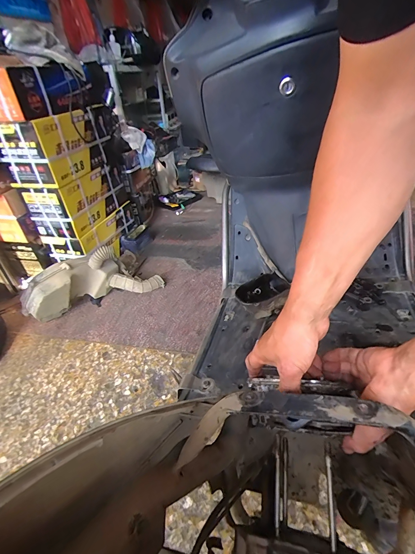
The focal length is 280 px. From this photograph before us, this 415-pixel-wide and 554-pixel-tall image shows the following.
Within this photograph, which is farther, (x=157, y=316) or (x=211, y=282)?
(x=211, y=282)

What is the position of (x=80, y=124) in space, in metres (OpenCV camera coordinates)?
(-0.443, -0.530, 0.984)

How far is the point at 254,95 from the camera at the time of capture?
0.445 m

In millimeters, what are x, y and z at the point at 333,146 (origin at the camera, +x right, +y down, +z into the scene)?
(124, -129, 279)

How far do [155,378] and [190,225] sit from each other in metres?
0.901

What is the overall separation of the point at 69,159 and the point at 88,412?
2.637ft

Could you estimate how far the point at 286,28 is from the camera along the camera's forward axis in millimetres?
386

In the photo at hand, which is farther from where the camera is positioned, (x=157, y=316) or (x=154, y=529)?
(x=157, y=316)

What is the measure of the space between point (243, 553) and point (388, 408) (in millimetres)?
211

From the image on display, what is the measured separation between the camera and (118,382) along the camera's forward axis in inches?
32.18

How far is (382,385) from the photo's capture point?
0.297 meters

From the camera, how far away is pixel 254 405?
0.295 m

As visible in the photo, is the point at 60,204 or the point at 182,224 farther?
the point at 182,224

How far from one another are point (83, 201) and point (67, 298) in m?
0.372

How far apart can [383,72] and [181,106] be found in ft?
1.299

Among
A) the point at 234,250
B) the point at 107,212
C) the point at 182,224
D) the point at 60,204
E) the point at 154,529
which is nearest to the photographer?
the point at 154,529

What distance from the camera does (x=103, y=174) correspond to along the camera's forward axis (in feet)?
3.721

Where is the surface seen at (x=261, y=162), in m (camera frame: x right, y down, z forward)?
(0.103, -0.219, 0.543)

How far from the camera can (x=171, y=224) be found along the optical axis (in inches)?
61.45

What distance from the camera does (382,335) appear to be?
516 mm

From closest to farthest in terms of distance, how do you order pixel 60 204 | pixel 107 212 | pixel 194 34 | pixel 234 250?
pixel 194 34 → pixel 234 250 → pixel 60 204 → pixel 107 212

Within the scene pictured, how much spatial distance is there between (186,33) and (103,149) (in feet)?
2.501

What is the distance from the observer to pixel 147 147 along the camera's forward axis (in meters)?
1.370
